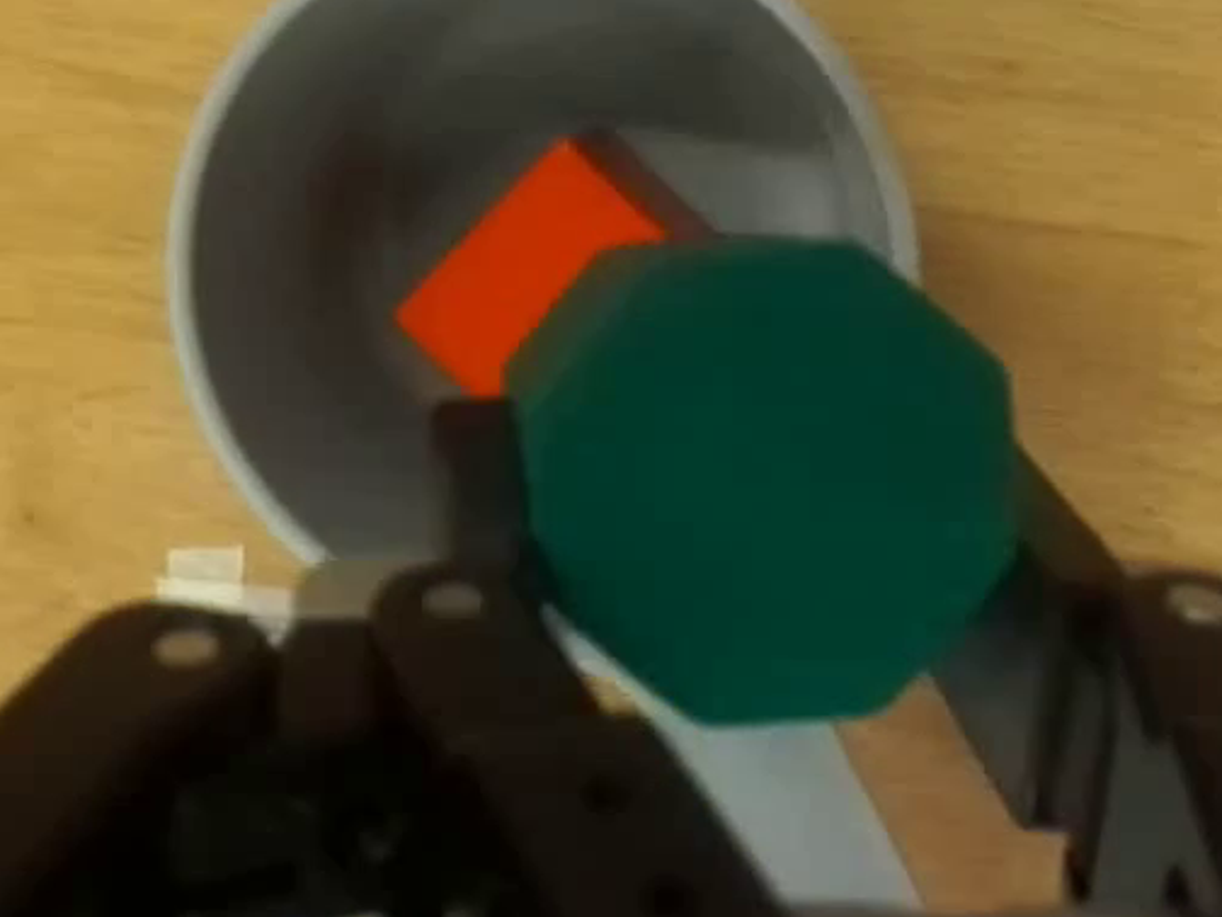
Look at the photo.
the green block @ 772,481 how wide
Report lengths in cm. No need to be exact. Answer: 4 centimeters
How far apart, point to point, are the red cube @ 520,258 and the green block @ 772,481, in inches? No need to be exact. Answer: 3 inches
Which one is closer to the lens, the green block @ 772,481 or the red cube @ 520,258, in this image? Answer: The green block
